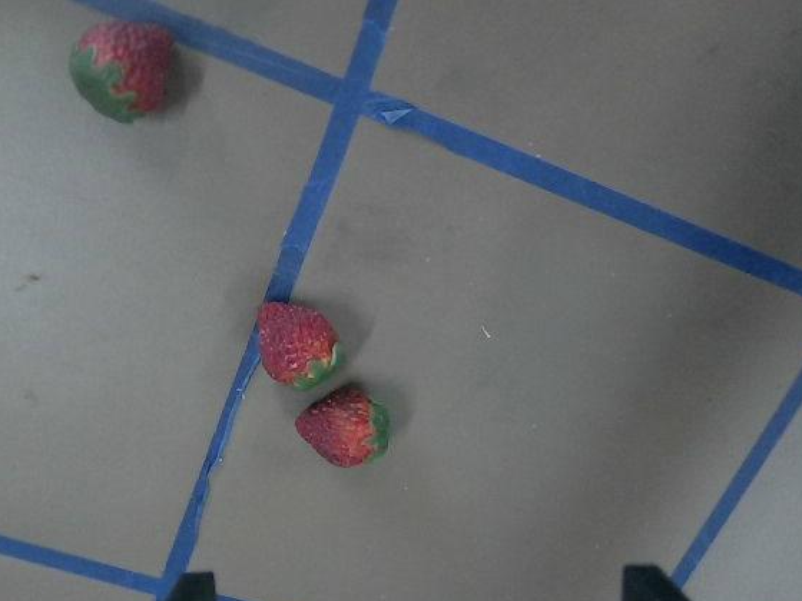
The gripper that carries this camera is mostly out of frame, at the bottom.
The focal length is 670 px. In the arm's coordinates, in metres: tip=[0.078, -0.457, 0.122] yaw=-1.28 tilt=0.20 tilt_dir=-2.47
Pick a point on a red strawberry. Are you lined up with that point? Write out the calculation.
Red strawberry: pixel (122, 59)
Spot straight below the gripper: (375, 409)
Error right in the picture ≈ -0.080 m
Error up in the picture ≈ 0.130 m
Picture right, in the arm's axes = (cos(yaw), sin(yaw)) = (cos(-1.28), sin(-1.28)) = (0.287, -0.958)
Picture up, in the arm's axes = (-sin(yaw), cos(yaw)) = (0.958, 0.287)
Move = error right × picture right + error up × picture up = -0.080 × (0.287, -0.958) + 0.130 × (0.958, 0.287) = (0.102, 0.114) m
Goal = tip + move = (0.078, -0.457) + (0.102, 0.114) = (0.180, -0.343) m
Length of the move = √(0.102² + 0.114²) = 0.153 m
Lined up (within 0.02 m)? 0.153 ≥ 0.02, so no
